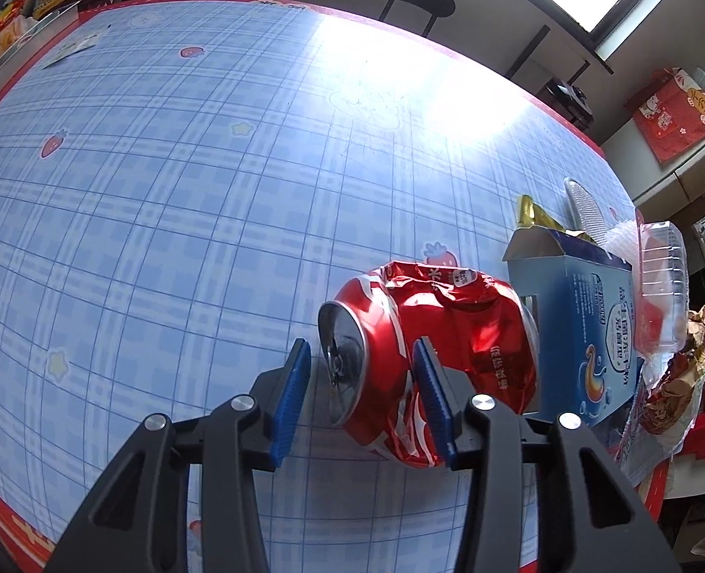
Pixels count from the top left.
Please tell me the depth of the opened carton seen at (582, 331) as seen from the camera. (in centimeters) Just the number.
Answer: 13.6
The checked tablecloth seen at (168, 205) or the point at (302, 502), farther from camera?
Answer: checked tablecloth seen at (168, 205)
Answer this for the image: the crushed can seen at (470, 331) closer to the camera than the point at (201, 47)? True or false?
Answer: True
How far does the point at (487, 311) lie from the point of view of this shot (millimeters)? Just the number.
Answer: 117
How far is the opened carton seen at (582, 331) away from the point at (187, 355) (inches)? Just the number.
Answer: 8.3
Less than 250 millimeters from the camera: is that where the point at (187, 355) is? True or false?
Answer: True
